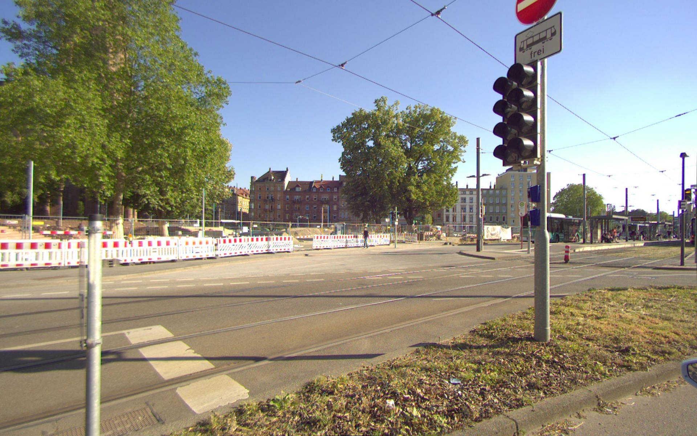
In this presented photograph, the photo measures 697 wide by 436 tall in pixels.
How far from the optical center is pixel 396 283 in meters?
9.36

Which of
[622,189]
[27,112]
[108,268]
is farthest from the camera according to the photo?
[622,189]

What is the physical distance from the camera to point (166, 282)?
931cm

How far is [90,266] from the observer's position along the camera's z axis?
42.9 feet

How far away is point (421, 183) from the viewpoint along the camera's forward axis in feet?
167

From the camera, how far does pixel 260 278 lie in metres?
10.1

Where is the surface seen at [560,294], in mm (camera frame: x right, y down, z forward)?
(4193, 1423, 7150)

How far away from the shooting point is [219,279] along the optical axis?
10043 millimetres

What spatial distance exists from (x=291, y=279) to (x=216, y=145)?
28.7m

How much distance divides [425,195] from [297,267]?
4115 cm

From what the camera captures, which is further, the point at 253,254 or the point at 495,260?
the point at 253,254

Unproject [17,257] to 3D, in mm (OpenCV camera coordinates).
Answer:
(-15752, 1651, 16866)

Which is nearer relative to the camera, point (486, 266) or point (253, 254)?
point (486, 266)

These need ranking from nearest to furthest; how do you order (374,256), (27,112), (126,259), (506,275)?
(506,275) < (126,259) < (374,256) < (27,112)

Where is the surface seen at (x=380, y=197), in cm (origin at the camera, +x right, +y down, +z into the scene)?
(424, -327, 5241)

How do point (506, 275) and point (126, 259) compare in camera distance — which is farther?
point (126, 259)

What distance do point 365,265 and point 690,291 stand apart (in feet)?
29.6

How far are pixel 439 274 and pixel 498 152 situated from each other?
713 centimetres

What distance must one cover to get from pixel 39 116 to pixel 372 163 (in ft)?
137

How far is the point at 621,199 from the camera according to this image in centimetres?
4940

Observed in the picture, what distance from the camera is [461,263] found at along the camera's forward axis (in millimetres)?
14879

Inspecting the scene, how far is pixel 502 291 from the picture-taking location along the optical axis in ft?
27.6

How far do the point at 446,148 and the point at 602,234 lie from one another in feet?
90.5
